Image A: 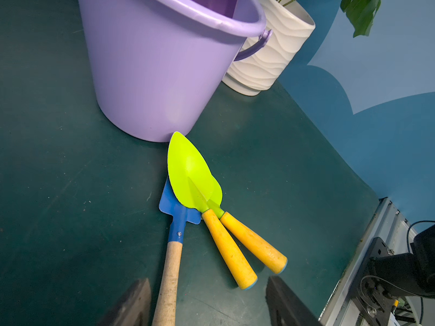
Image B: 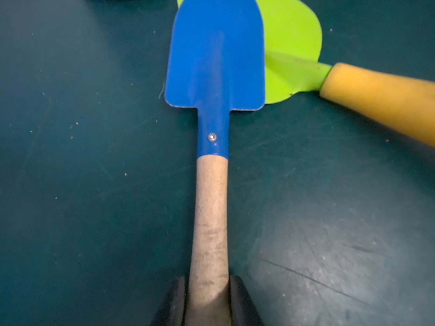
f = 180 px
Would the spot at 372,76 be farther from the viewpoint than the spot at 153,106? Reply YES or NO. NO
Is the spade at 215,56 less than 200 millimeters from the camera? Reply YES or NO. YES
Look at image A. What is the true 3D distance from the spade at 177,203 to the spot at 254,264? approx 132 millimeters
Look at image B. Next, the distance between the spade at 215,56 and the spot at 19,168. I get 154 millimeters.
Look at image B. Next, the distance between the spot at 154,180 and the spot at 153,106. About 49 millimeters.
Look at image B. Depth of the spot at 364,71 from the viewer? Maybe 105 millimeters.
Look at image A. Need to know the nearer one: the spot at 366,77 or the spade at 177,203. That's the spade at 177,203.
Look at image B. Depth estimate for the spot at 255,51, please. The spot at 255,51 sits about 123 millimeters away.
